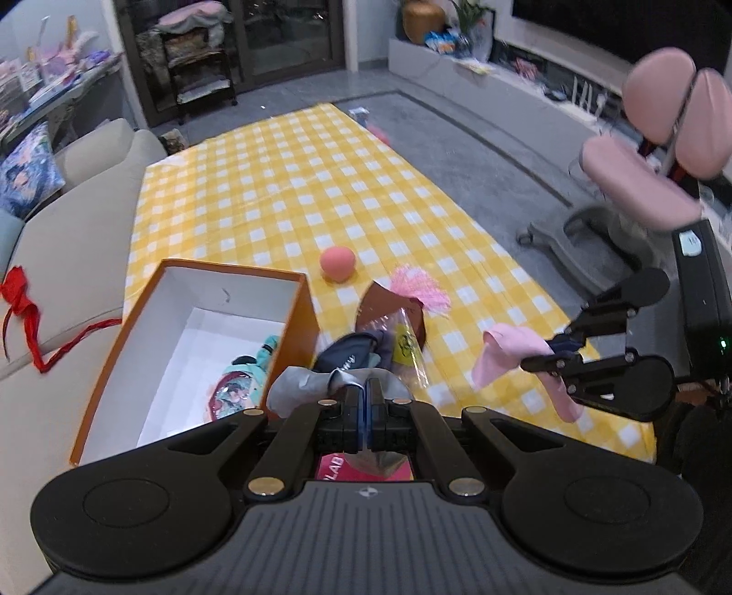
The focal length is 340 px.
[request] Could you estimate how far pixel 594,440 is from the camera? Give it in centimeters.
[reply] 35.6
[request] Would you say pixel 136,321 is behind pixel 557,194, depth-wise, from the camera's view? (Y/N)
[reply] N.
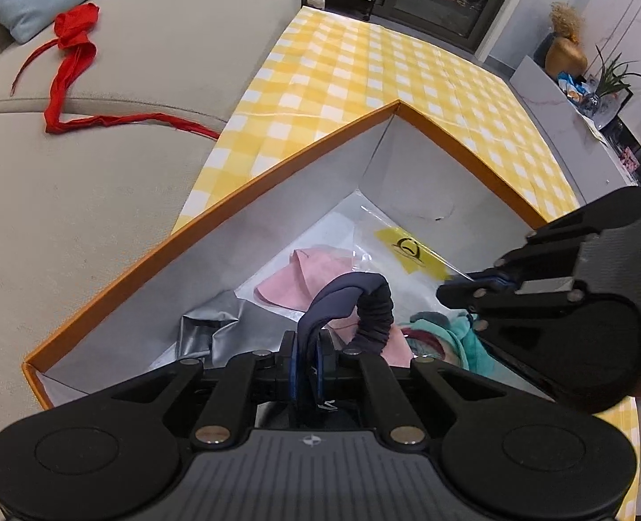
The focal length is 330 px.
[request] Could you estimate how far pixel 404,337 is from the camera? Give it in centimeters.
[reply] 23.2
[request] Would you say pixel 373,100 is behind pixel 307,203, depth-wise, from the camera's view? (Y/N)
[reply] Y.
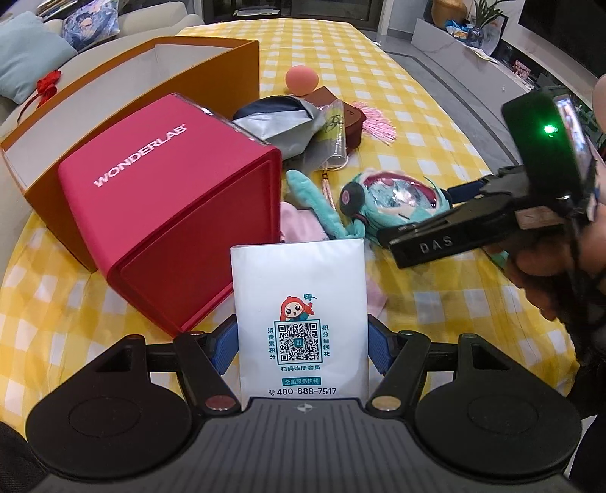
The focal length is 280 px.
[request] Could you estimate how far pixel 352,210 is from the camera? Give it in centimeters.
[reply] 24.7
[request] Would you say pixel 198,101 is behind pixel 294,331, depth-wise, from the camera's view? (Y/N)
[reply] Y.
